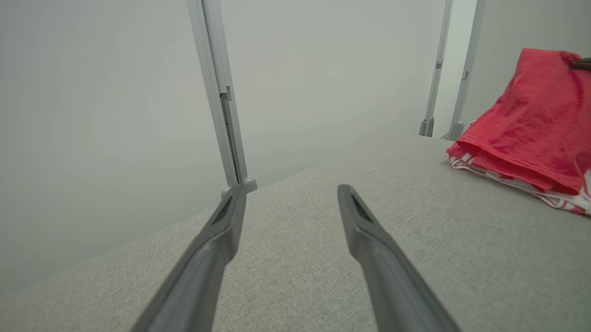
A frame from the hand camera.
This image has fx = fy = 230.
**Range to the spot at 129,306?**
19.8 cm

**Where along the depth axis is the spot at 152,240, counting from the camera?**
29.4 cm

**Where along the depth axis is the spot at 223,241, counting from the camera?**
7.8 cm

